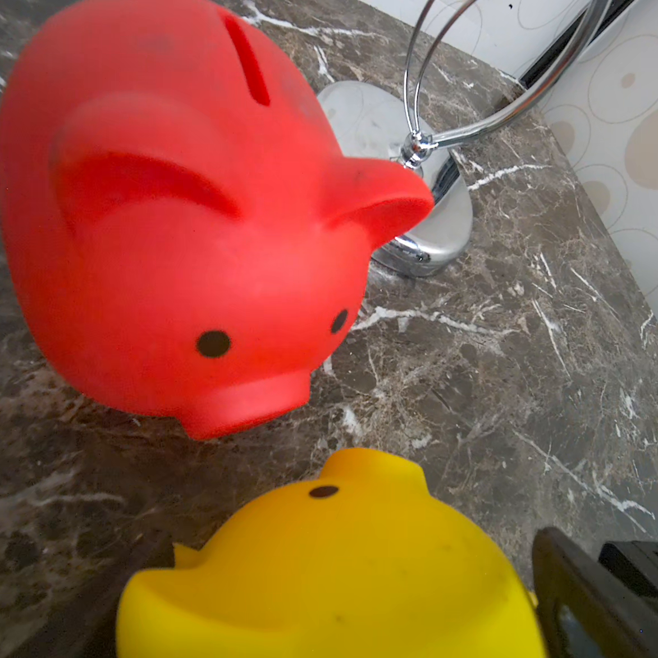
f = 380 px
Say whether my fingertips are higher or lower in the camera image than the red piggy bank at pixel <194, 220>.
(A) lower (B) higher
A
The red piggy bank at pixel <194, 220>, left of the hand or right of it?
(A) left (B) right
A
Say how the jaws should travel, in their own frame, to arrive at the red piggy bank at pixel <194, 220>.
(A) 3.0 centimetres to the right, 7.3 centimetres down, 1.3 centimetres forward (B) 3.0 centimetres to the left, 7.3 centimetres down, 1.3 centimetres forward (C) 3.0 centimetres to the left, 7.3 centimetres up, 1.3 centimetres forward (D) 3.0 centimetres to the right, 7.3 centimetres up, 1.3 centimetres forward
C
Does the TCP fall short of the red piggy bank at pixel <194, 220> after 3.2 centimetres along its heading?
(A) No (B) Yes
A
